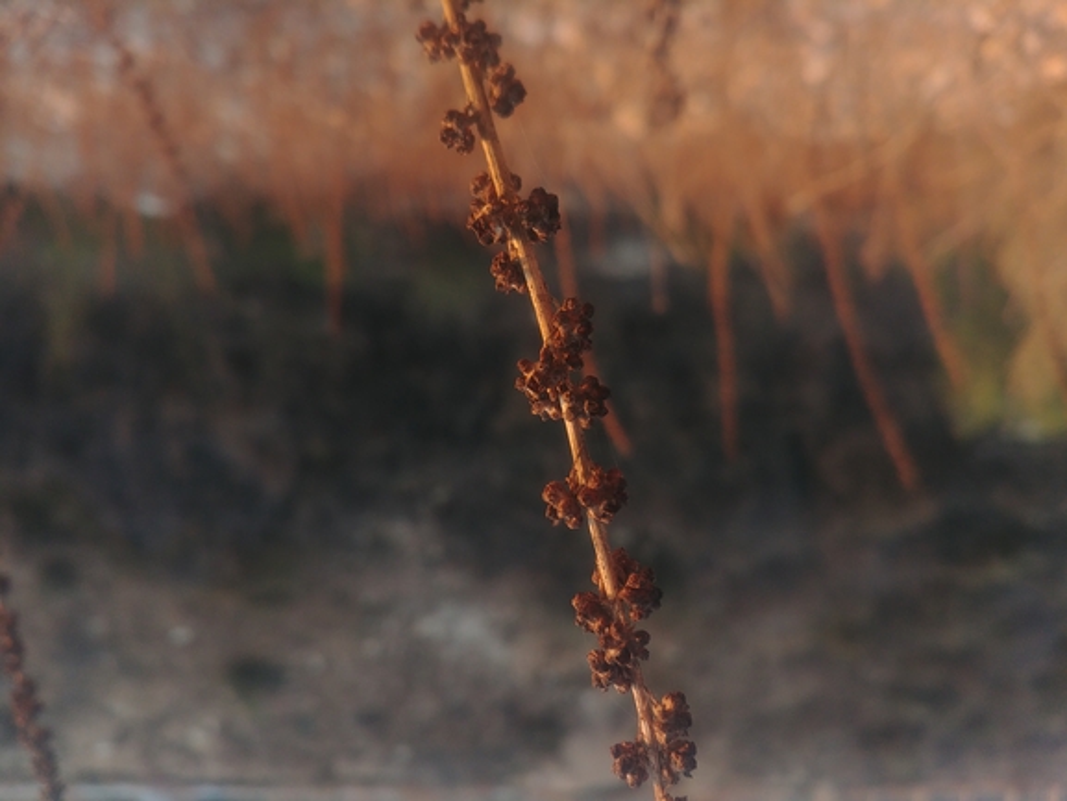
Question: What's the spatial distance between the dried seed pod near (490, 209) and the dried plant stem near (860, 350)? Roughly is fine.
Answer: 21 cm

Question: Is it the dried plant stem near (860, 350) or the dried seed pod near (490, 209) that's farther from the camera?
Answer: the dried plant stem

